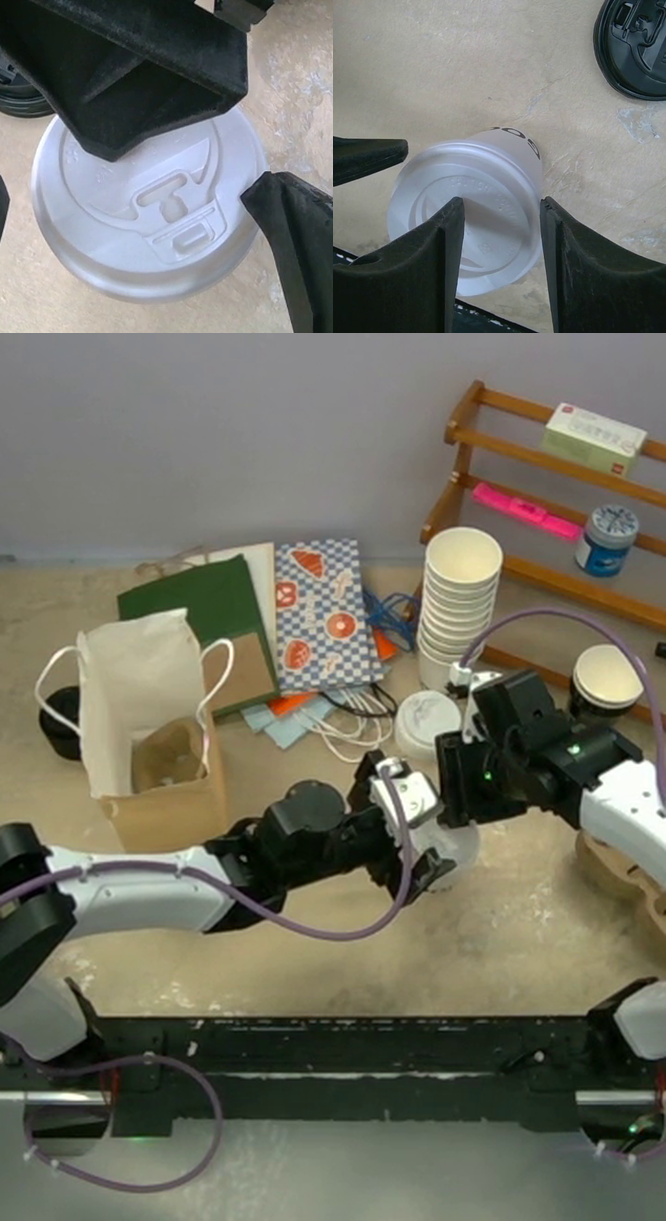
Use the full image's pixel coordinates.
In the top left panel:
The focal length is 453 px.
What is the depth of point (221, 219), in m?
0.148
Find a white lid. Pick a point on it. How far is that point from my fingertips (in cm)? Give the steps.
Where the fingertips would meet: at (135, 184), depth ≈ 14.8 cm
White lid: at (149, 209), depth ≈ 15.3 cm
Forward = object depth - fingertip depth = 15.3 - 14.8 = 0.5 cm
Right of the fingertips ≈ 0.5 cm
Down from the fingertips ≈ 0.9 cm
Distance = √(forward² + right² + down²) = √(0.5² + 0.5² + 0.9²) = 1.1 cm
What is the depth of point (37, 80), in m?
0.123
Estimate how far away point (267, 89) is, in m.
0.310
